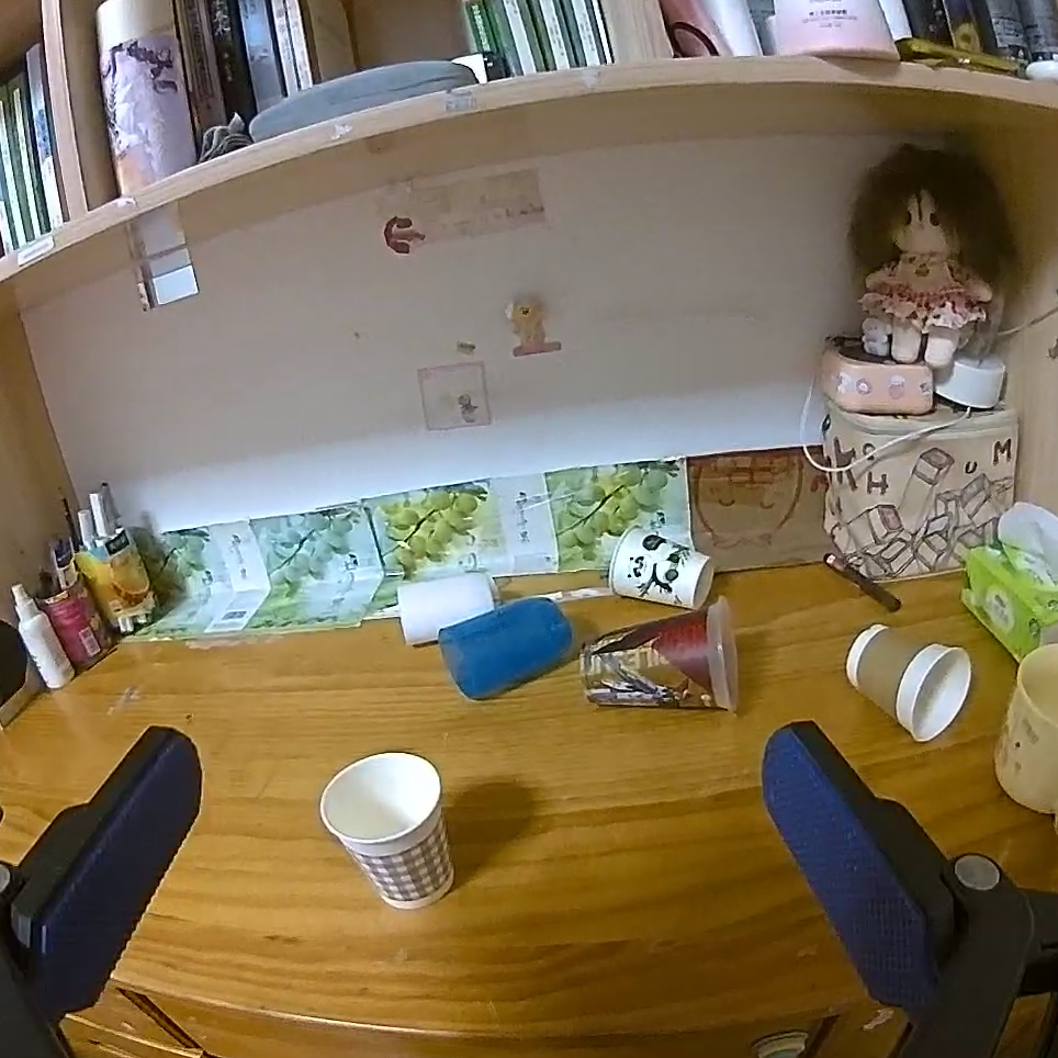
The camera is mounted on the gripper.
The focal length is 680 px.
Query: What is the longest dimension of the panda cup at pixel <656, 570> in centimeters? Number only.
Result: 10.1
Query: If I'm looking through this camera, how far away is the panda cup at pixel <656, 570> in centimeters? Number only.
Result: 62.9
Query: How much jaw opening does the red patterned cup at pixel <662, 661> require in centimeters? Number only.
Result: 6.7
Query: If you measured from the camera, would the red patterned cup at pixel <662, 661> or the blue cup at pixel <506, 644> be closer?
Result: red patterned cup
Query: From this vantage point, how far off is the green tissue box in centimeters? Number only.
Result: 42.0
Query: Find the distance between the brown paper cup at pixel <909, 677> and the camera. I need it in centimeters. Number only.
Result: 40.1
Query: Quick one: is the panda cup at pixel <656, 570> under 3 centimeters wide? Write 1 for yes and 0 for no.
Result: 0
